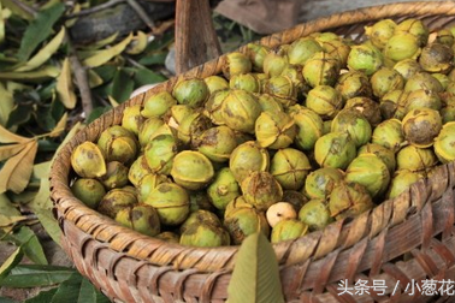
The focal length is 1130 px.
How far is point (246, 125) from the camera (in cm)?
124.6
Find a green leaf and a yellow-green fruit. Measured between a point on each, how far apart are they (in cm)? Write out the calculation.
Green leaf: at (37, 275), depth ≈ 131.7 cm
Yellow-green fruit: at (205, 236), depth ≈ 111.2 cm
Offset across the image ≈ 21.2 cm
Depth offset = 131.7 - 111.2 = 20.5 cm
Distance = √(offset across the image² + depth offset²) = √(21.2² + 20.5²) = 29.5 cm
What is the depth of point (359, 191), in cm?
113.0
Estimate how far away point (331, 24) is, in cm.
148.6
